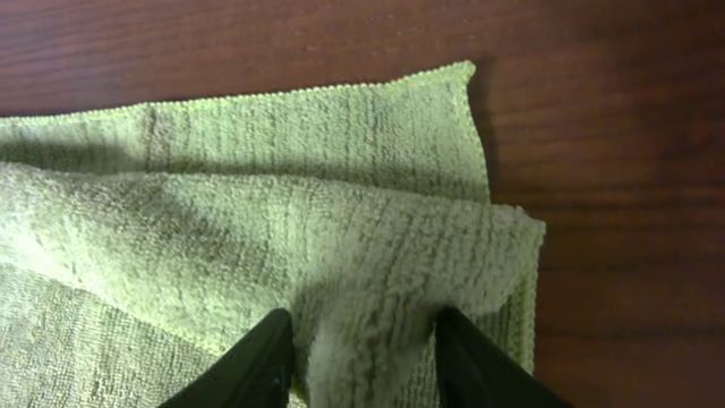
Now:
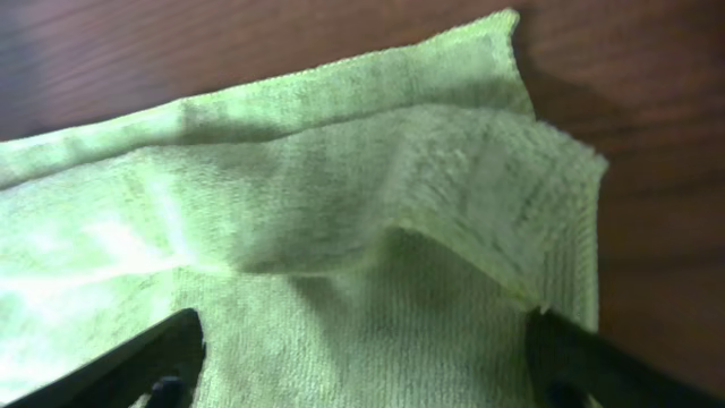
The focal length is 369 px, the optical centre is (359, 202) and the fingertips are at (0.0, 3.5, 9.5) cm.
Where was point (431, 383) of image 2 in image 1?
out of view
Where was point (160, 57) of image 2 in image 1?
[136, 57]
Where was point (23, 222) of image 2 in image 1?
out of view
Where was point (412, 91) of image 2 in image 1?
[377, 125]
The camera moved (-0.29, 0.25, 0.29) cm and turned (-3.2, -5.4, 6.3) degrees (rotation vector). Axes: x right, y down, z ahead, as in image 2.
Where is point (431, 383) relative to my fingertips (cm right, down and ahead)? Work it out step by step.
Match in image 1: out of view, so can't triangulate
Estimated depth ≈ 10.1 cm
Right of the camera = (x - centre x) * depth / focal length = (431 - 359) * 10.1 / 369 = 2.0 cm
Down from the camera = (y - centre y) * depth / focal length = (383 - 202) * 10.1 / 369 = 5.0 cm
Offset = (right, down, depth) - fingertips = (2.0, 5.0, 10.1) - (0.0, 3.5, 9.5) = (2.0, 1.5, 0.6) cm
Would closing now pinch that exact spot? maybe
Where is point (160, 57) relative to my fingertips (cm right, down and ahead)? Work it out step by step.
Match in image 1: (136, 57)
Lens distortion: small
Corrected for the turn = (136, 57) rotated by (3.2, 5.4, -6.3) degrees = (162, 64)
Shift in y = 64 - 57 = 7 px, too small to triangulate
Estimated depth ≈ 17.2 cm
Right of the camera = (x - centre x) * depth / focal length = (160 - 359) * 17.2 / 369 = -9.3 cm
Down from the camera = (y - centre y) * depth / focal length = (57 - 202) * 17.2 / 369 = -6.8 cm
Offset = (right, down, depth) - fingertips = (-9.3, -6.8, 17.2) - (0.0, 3.5, 9.5) = (-9.3, -10.3, 7.7) cm
Would closing now pinch that exact spot? no
